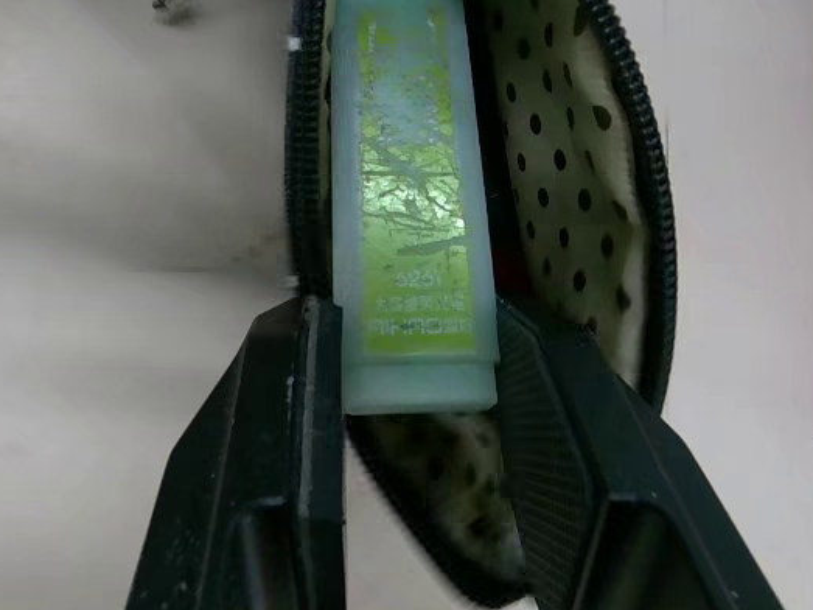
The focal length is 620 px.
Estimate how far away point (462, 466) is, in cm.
9.5
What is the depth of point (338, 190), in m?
0.092
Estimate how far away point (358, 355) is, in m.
0.086
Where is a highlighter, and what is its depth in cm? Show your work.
Position in the image: (412, 203)
Endpoints: (331, 149), (478, 139)
Size in pixels = sqrt((478 - 331)**2 + (149 - 139)**2) = 147 px
True size ~ 2.3 cm
Depth = focal length * true size / size in pixels = 620 * 2.3 / 147 = 9.7 cm
